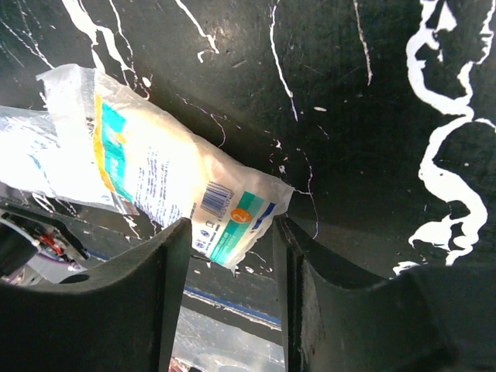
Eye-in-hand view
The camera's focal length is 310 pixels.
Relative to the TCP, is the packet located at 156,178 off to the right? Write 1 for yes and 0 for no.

0

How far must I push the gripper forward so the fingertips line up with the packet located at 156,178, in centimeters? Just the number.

1.6

